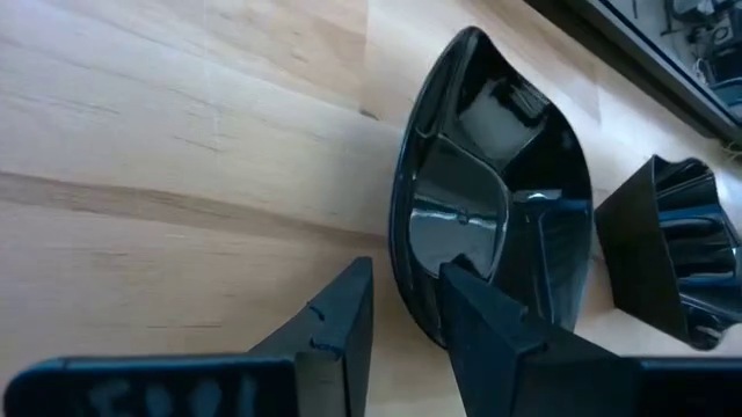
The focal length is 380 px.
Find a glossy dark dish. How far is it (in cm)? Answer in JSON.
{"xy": [650, 244], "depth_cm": 16.5}
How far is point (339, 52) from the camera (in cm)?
12.2
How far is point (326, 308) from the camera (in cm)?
7.4
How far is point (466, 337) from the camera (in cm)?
8.2
